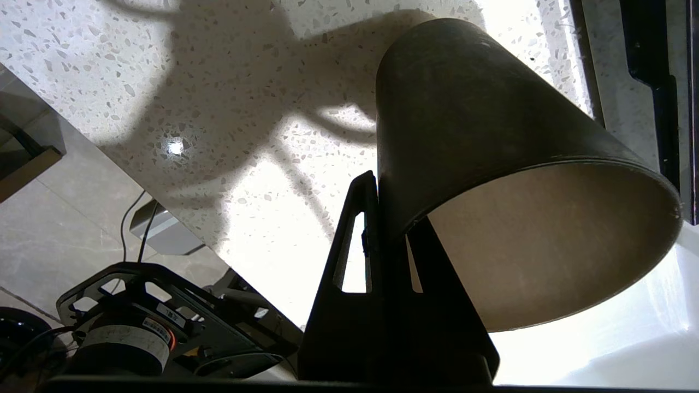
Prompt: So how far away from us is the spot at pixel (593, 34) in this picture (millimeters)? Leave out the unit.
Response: 179

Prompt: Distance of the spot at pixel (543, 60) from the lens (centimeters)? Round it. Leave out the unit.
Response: 20

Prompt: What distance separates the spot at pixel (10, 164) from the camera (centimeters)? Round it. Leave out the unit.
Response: 118

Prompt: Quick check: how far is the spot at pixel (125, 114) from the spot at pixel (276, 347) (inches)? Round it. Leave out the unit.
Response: 15

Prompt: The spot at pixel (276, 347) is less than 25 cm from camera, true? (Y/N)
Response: N

